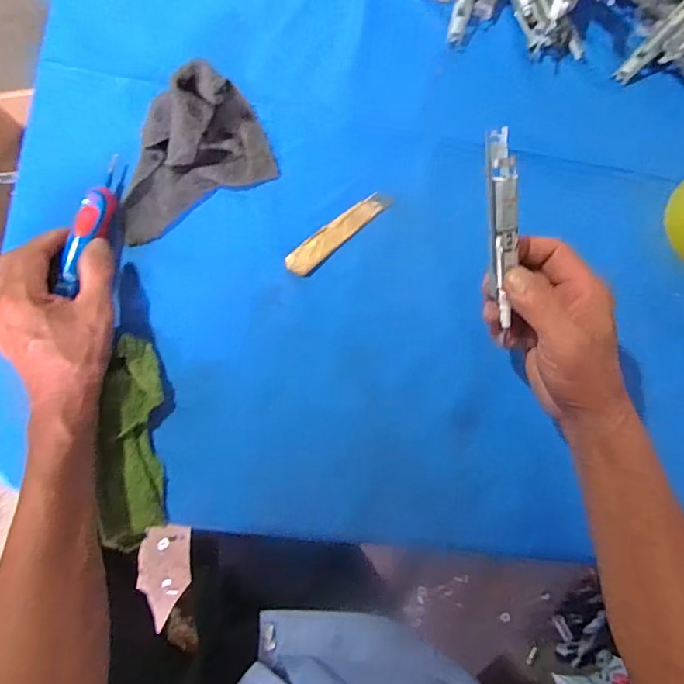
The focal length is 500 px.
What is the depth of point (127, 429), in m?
0.405
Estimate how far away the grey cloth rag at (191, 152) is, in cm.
43.7
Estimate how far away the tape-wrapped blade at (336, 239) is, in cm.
45.3
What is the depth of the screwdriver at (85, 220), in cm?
42.4
